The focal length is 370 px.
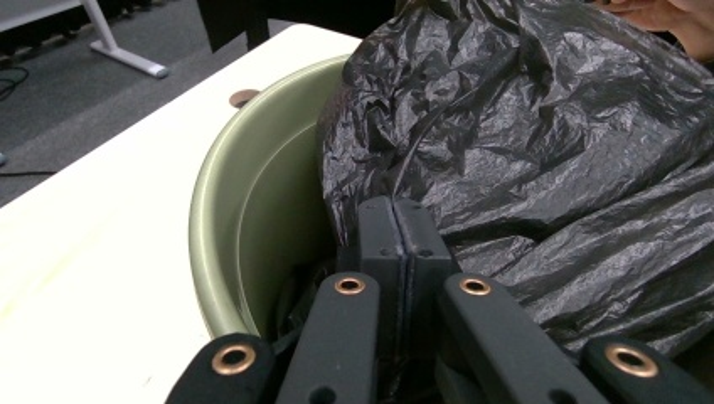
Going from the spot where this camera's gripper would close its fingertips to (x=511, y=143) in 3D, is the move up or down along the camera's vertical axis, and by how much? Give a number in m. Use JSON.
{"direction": "up", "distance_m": 0.031}

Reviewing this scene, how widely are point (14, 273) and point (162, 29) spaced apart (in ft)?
7.212

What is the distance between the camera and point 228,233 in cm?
15.1

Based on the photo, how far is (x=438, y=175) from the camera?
13.9cm

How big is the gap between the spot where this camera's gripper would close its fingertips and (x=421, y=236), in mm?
26

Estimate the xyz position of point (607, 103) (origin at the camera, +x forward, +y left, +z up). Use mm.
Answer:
(148, -102, 40)

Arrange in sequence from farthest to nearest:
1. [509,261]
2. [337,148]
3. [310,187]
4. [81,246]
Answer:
1. [81,246]
2. [310,187]
3. [337,148]
4. [509,261]

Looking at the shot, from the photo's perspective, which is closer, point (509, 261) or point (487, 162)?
point (509, 261)

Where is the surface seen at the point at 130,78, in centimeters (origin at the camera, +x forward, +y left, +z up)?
(173.4, 108.3, 59.3)

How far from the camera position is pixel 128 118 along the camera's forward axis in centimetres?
153.2

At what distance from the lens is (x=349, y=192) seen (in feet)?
0.499

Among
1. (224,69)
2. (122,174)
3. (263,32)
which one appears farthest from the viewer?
(263,32)

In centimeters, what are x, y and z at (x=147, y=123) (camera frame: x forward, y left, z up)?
(47.1, 27.2, 10.2)

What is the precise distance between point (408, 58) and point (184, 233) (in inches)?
11.26

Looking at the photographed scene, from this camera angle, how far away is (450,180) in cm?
13.6

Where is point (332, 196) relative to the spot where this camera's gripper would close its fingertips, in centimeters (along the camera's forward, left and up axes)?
(3.9, 2.0, 1.0)

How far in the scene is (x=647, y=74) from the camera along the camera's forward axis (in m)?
0.158

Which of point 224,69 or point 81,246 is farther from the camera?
point 224,69

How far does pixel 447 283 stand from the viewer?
2.90 inches

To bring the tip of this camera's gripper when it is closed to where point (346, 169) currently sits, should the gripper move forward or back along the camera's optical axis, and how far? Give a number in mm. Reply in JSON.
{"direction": "forward", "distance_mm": 47}

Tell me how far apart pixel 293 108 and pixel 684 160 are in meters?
0.167

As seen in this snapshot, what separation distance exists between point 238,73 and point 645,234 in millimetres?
567

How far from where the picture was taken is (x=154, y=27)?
208.4 cm

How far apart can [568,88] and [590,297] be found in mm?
103

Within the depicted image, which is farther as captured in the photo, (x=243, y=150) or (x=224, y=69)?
(x=224, y=69)

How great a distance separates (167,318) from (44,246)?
15.5 cm

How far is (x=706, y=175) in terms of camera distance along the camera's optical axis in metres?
0.123
